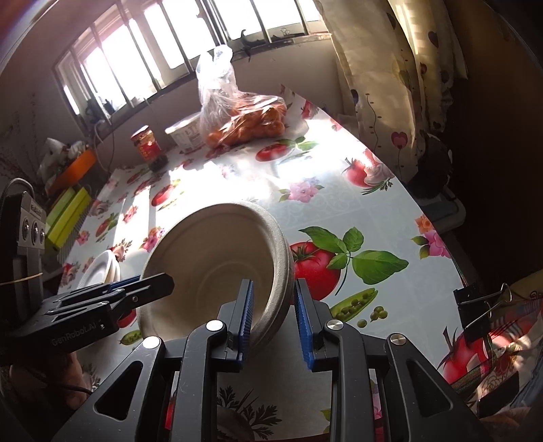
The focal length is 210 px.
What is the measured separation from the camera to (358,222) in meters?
0.206

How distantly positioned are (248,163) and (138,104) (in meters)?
0.619

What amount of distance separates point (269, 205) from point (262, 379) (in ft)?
0.655

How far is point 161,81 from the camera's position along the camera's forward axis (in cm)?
55.9

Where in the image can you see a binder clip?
(475, 306)

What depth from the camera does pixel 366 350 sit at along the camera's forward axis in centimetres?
6.5

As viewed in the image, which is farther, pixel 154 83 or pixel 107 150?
pixel 107 150

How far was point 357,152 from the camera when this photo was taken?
26.9 cm

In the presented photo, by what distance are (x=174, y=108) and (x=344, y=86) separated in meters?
0.599

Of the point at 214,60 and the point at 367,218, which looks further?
the point at 214,60

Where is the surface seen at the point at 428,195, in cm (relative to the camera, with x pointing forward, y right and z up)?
(52.6, 50.5, 11.4)

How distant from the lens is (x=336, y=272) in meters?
0.179

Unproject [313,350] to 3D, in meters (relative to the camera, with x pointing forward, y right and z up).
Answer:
(0.070, 0.016, -0.046)

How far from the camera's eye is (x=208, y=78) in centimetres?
30.7

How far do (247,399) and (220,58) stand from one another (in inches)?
19.96

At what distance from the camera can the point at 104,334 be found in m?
0.077

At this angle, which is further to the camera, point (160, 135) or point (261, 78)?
point (160, 135)

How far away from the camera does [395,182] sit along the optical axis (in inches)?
8.26
